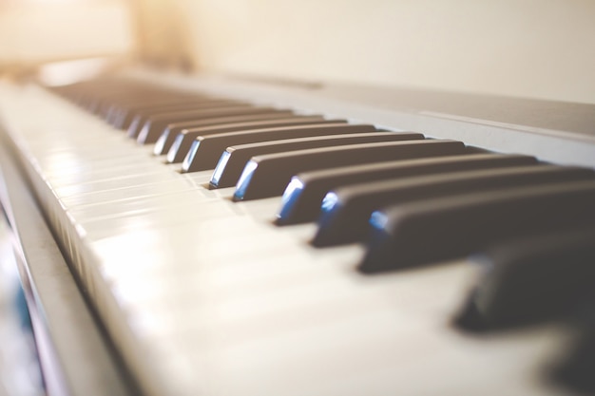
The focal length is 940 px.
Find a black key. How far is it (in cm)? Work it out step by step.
Location: (412, 190)
Edge pixels: (320, 216), (590, 169)
Size in the image = √((590 - 320)² + (216 - 169)²) = 274 px
Physical size ≈ 8.0 cm
Depth = focal length · physical size / size in the image = 940 · 8.0 / 274 = 27.4 cm
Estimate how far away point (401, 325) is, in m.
0.223
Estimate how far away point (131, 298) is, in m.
0.244
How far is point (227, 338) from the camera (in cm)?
22.3
